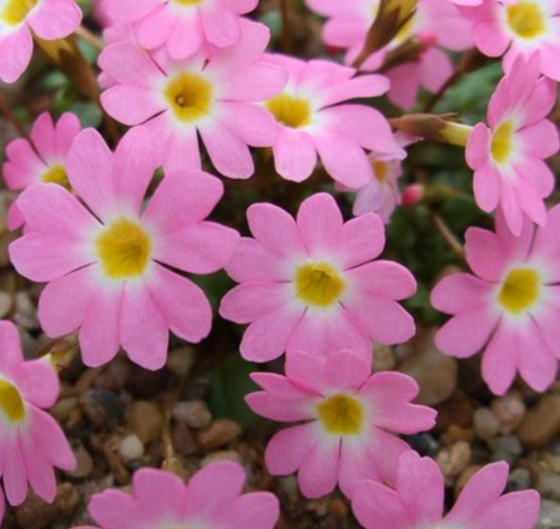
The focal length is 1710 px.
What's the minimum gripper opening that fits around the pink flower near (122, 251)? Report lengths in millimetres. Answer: approx. 17 millimeters
